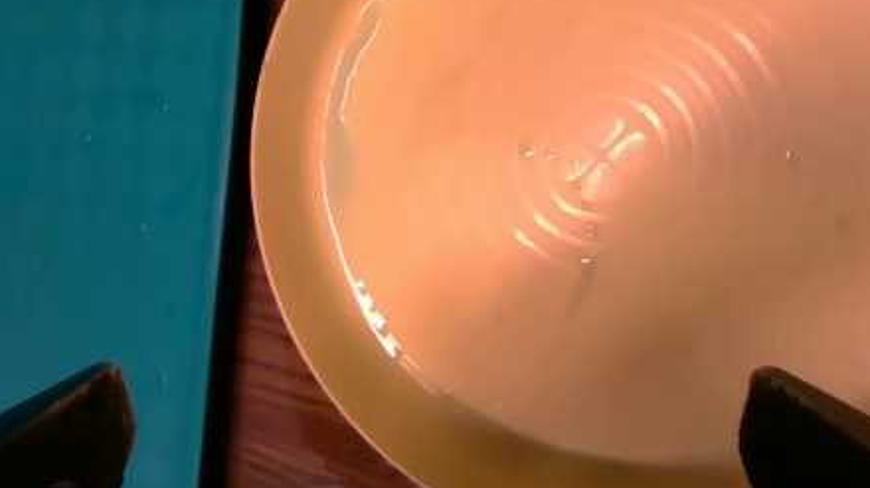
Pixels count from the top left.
> Which one is less far from the gripper tips: the tray at (4, 109) or the plate at (617, 127)?
The plate
